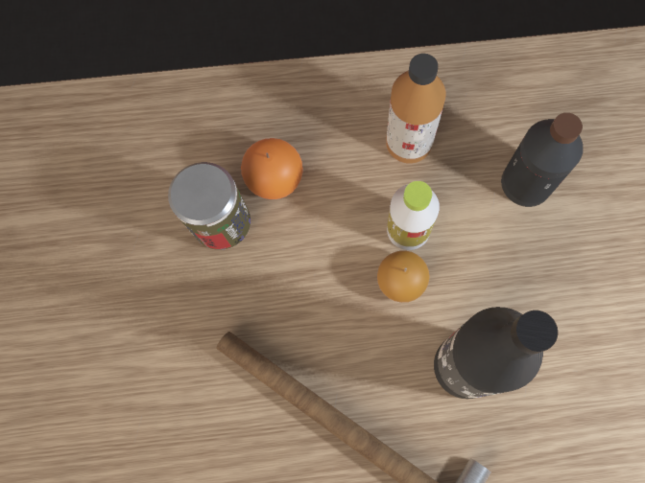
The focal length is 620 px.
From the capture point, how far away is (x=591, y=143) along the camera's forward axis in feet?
2.607

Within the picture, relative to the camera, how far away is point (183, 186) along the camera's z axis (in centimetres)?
68.7

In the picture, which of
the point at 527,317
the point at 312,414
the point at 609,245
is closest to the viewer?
the point at 527,317

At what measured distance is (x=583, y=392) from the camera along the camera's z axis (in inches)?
27.87

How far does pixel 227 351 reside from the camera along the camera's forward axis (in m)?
0.720

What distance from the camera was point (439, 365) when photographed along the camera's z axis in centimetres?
67.9

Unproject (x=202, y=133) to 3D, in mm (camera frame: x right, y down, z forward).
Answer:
(-159, -143, 826)

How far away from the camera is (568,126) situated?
0.628 metres

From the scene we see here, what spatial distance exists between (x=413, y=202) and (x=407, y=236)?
0.070 m

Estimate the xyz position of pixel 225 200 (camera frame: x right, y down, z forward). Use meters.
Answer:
(-0.106, -0.044, 0.680)

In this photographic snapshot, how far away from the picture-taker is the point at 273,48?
1849 mm

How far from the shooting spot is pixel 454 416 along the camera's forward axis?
708 mm

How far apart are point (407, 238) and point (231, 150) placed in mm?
265

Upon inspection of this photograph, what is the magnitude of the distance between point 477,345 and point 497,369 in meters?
0.026

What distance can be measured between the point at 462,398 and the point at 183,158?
0.462m

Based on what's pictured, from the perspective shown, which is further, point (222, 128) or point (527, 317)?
point (222, 128)

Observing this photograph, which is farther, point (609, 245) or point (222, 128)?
point (222, 128)

